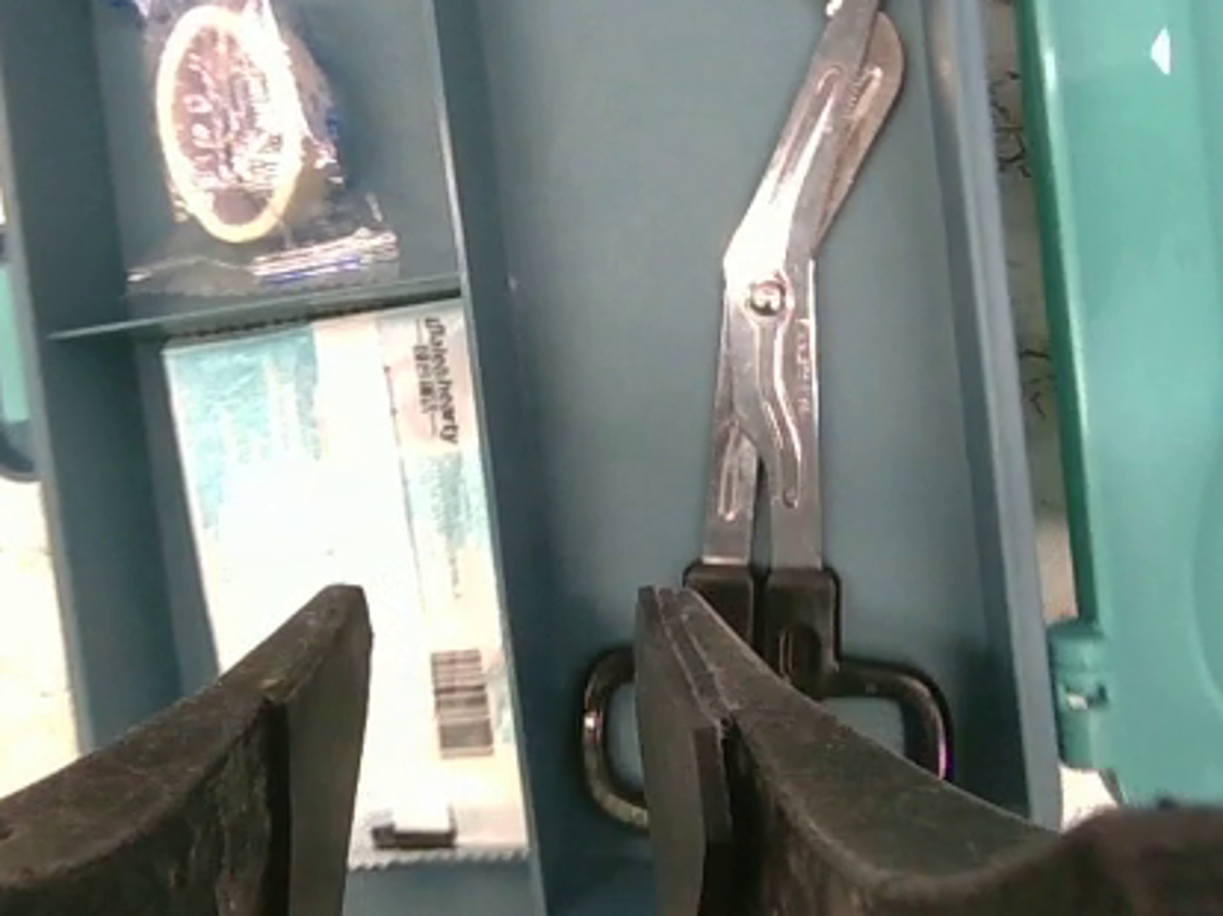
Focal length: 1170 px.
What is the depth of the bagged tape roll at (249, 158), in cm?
18.5
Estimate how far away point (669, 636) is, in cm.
12.2
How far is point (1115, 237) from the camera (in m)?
0.167
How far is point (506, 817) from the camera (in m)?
0.203
